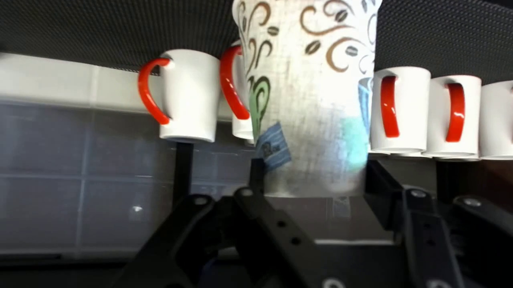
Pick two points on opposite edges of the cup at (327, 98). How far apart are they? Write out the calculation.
Actual size ≈ 6.3 cm
Opposite edges: (249, 98), (370, 98)
Size in pixels = 370 - 249 = 121 px
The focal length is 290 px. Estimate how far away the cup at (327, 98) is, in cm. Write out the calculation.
Distance = focal length · actual size / size in pixels = 290 · 6.3 / 121 = 15.1 cm
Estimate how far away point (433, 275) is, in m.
0.07
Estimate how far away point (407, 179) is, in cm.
58.4
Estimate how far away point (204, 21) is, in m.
0.30
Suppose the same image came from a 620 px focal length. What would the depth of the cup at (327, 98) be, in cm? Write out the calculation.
Distance = focal length · actual size / size in pixels = 620 · 6.3 / 121 = 32.3 cm
